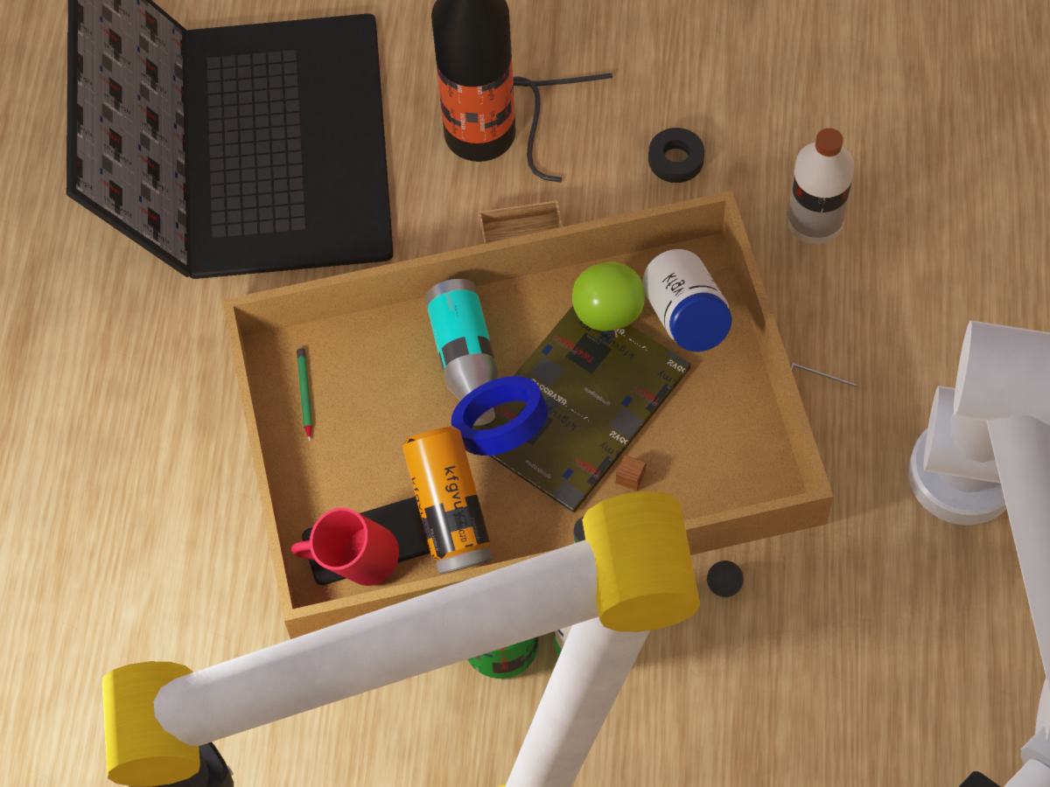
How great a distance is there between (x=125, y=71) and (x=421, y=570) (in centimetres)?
69.7

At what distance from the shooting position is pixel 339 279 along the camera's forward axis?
95.04 inches

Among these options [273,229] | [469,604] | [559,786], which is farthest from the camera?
[273,229]

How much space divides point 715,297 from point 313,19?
688 mm

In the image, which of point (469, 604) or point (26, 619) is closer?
point (469, 604)

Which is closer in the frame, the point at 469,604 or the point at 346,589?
the point at 469,604

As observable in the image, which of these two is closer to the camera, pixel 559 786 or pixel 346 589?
pixel 559 786

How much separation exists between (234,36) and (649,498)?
1342mm

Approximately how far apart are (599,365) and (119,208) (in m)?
0.573

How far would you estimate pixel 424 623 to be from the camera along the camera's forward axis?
1.551 meters

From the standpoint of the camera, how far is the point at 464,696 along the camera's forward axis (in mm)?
2261

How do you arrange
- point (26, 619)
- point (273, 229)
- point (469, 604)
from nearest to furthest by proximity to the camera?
point (469, 604), point (26, 619), point (273, 229)

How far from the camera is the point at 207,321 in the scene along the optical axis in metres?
2.480

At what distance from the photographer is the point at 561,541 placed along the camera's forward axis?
2.337 metres

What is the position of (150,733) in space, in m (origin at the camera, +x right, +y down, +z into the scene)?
(-0.288, 0.262, 1.631)

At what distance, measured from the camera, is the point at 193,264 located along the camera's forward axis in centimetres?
250.2

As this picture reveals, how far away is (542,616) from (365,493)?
872mm

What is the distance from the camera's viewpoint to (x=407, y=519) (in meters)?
2.345

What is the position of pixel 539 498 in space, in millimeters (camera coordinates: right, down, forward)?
(16, 117, 2361)

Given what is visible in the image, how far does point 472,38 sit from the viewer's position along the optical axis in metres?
2.359

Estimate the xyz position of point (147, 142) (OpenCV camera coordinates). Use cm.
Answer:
(-44.4, -29.5, 249.3)

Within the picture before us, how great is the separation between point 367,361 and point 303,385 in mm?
80

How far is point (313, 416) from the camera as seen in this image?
241.5cm
